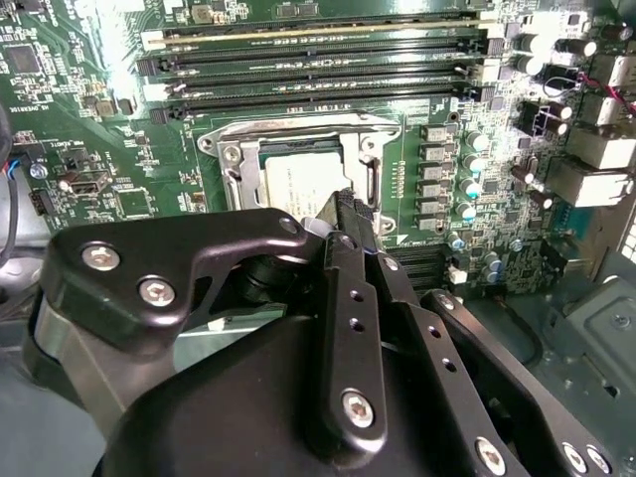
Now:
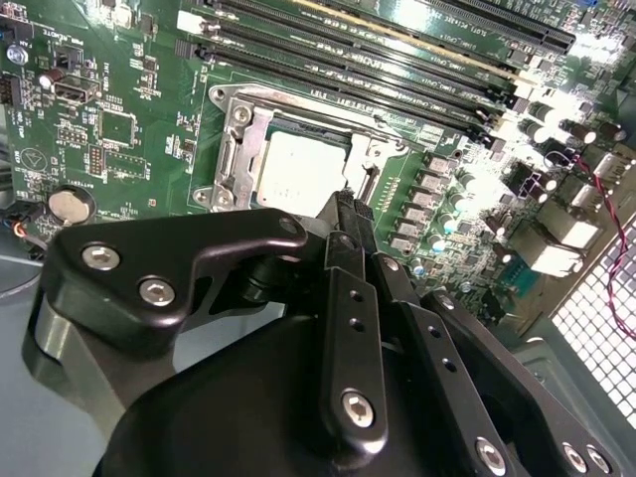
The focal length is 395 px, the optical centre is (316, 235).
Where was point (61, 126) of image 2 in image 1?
[90, 217]
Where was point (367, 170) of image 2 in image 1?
[367, 164]
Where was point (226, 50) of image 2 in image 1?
[198, 103]
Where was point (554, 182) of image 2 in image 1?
[568, 108]
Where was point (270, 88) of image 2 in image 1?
[249, 121]
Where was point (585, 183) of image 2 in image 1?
[604, 97]
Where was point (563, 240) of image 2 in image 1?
[601, 165]
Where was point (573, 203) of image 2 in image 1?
[600, 122]
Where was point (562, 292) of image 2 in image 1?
[623, 220]
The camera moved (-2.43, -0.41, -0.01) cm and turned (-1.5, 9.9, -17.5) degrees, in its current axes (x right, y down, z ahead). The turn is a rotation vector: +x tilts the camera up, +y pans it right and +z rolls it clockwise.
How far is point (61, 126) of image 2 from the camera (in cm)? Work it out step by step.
In image 1: (90, 217)
Lens distortion: small
Without the rotation = (90, 217) rotated by (1.5, -9.9, 17.5) degrees = (9, 117)
Parallax in x = 9 − 61 = -52 px
Pixels from centre = 9 − 316 = -307 px
Depth = (focal length × move right − pixels from centre × move ahead) ÷ parallax = (395 × (-2.43) − (-307) × (-0.01)) ÷ (-52) = (-959.85 − 3.07) ÷ (-52) = -962.92 ÷ (-52) = 18.5 cm
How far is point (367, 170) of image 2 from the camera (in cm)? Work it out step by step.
In image 1: (367, 164)
Lens distortion: small
Without the rotation = (367, 164) rotated by (1.5, -9.9, 17.5) degrees = (320, 163)
Parallax in x = 320 − 367 = -47 px
Pixels from centre = 320 − 316 = 4 px
Depth = (focal length × move right − pixels from centre × move ahead) ÷ parallax = (395 × (-2.43) − 4 × (-0.01)) ÷ (-47) = (-959.85 − (-0.04)) ÷ (-47) = -959.81 ÷ (-47) = 20.4 cm
